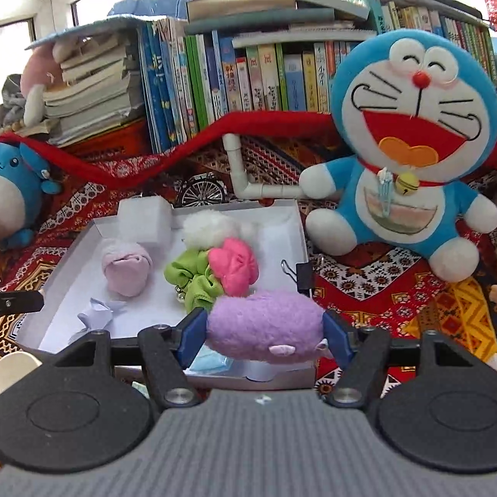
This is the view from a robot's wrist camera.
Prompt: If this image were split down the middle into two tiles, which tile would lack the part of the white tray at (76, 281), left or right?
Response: Right.

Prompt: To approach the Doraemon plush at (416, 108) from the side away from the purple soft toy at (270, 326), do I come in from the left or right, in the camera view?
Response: Right.

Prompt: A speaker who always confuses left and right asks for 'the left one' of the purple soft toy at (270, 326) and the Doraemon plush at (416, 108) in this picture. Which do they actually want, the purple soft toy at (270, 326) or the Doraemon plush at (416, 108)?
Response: The Doraemon plush.

